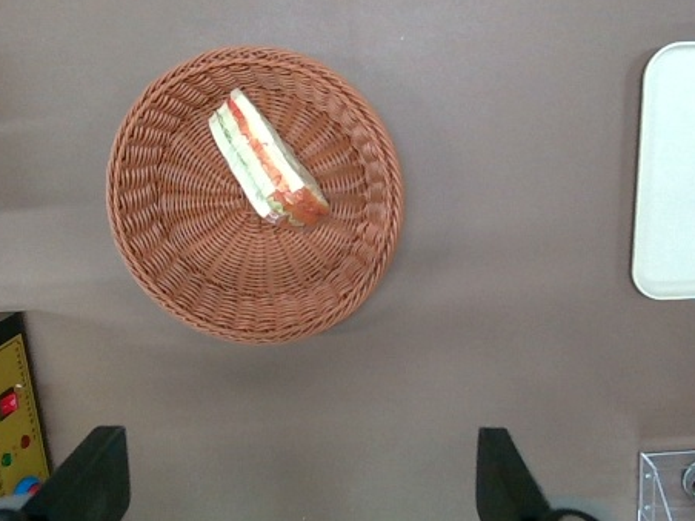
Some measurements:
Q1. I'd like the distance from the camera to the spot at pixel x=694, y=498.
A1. Roughly 68.1 centimeters.

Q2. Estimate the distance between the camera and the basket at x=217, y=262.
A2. Roughly 63.9 centimeters.

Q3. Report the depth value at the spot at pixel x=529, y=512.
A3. Roughly 11.3 centimeters.

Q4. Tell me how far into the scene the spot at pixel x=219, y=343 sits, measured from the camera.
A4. Roughly 67.4 centimeters.

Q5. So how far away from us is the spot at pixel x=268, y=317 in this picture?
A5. Roughly 62.9 centimeters.

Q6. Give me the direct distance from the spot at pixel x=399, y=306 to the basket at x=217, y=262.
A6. Roughly 20.2 centimeters.

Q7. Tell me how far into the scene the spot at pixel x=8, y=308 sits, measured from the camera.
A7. Roughly 67.2 centimeters.

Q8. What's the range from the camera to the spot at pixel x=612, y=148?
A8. Roughly 61.1 centimeters.

